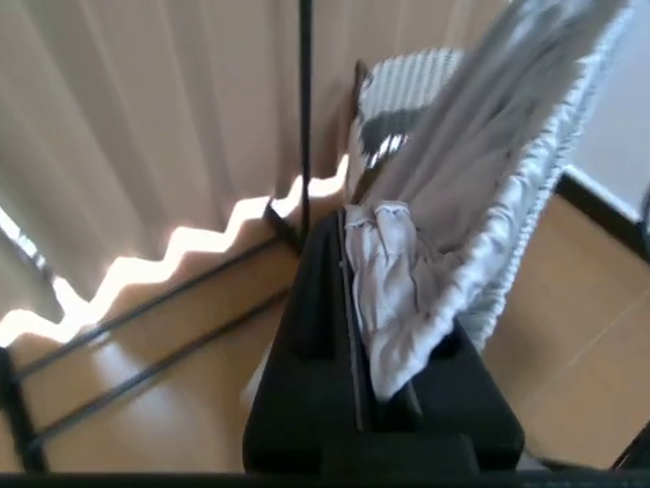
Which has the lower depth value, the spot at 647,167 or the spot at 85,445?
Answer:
I'd say the spot at 85,445.
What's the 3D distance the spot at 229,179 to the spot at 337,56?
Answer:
Estimated: 40.3 centimetres.
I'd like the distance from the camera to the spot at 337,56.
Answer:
104.5 centimetres from the camera.
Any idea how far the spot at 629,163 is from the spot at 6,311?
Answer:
It comes to 162.9 centimetres.
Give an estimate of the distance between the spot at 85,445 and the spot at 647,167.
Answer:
I'd say 152.6 centimetres.
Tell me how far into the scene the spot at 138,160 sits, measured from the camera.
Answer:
The camera is 94.6 centimetres from the spot at 138,160.
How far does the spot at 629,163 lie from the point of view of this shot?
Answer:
Somewhere near 122.1 centimetres.
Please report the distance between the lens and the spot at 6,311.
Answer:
Around 101.0 centimetres.
